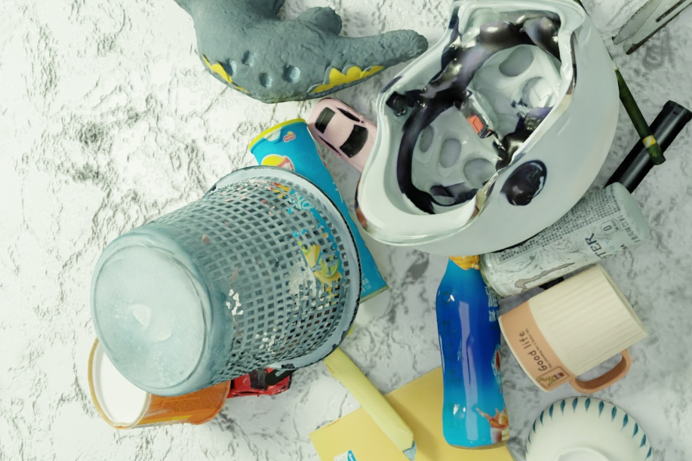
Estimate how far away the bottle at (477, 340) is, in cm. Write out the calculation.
Edges: (466, 257), (477, 448)
Actual size parallel to the image plane ≈ 19.3 cm
Size in pixels = sqrt((477 - 466)^2 + (448 - 257)^2) = 191 px
Focal length ≈ 690 px
Distance from the camera = focal length * actual size / size in pixels = 690 * 19.3 / 191 = 69.7 cm
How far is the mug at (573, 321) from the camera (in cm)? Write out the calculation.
Edges: (523, 369), (631, 305)
Actual size parallel to the image plane ≈ 11.9 cm
Size in pixels = sqrt((631 - 523)^2 + (369 - 305)^2) = 126 px
Distance from the camera = focal length * actual size / size in pixels = 690 * 11.9 / 126 = 65.2 cm
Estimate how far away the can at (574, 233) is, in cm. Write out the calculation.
Edges: (486, 283), (639, 206)
Actual size parallel to the image plane ≈ 16.0 cm
Size in pixels = sqrt((639 - 486)^2 + (283 - 206)^2) = 171 px
Distance from the camera = focal length * actual size / size in pixels = 690 * 16.0 / 171 = 64.6 cm
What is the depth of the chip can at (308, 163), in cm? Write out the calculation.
Edges: (273, 125), (361, 301)
Actual size parallel to the image plane ≈ 21.6 cm
Size in pixels = sqrt((361 - 273)^2 + (301 - 125)^2) = 197 px
Distance from the camera = focal length * actual size / size in pixels = 690 * 21.6 / 197 = 75.7 cm
